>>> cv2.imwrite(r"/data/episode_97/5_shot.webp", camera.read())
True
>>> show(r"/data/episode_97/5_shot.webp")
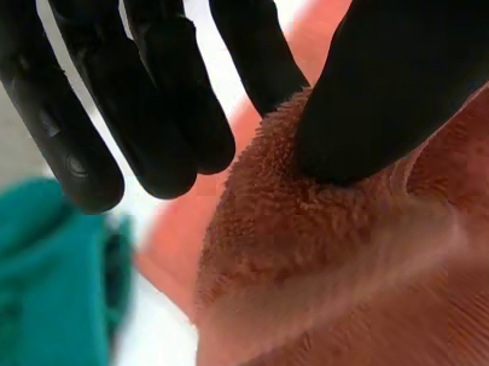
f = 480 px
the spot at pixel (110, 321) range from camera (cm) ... 30.8
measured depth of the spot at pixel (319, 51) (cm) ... 36.3
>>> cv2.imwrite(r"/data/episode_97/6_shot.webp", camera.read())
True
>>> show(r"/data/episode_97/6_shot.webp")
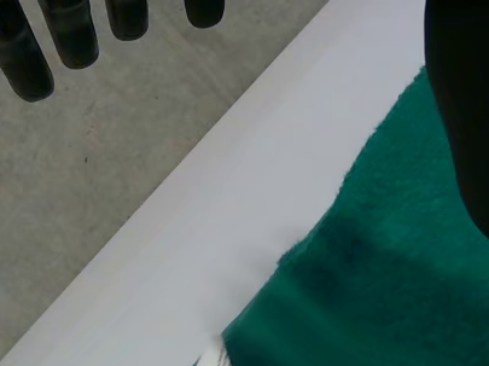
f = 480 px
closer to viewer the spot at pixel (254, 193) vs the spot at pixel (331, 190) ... spot at pixel (331, 190)
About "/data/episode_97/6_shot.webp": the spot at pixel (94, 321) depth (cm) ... 46.6
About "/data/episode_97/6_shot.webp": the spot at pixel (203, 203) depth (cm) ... 48.2
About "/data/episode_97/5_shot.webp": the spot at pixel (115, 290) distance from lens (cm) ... 32.3
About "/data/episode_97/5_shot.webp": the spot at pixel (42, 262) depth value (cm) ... 31.5
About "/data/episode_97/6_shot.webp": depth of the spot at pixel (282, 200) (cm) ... 36.5
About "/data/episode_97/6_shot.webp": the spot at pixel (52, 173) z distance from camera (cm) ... 62.8
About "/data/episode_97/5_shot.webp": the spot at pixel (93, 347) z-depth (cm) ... 29.3
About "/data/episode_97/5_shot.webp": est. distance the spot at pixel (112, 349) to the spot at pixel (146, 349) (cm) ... 2.9
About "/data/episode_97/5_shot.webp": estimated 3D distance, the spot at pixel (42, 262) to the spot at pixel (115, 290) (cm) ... 5.3
